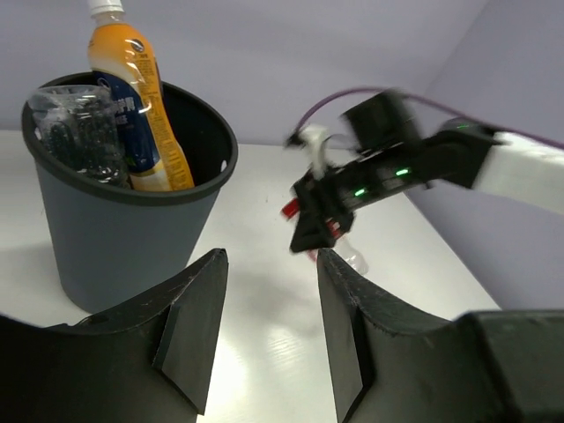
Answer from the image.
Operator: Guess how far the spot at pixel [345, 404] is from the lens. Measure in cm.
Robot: About 8.6 cm.
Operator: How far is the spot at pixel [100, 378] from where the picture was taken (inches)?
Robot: About 2.2 in.
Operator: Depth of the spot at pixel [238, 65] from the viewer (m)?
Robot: About 0.696 m.
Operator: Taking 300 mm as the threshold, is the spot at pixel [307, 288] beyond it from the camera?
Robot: Yes.
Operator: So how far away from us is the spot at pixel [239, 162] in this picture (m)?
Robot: About 0.768 m.
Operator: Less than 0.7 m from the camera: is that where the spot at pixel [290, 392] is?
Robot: Yes.
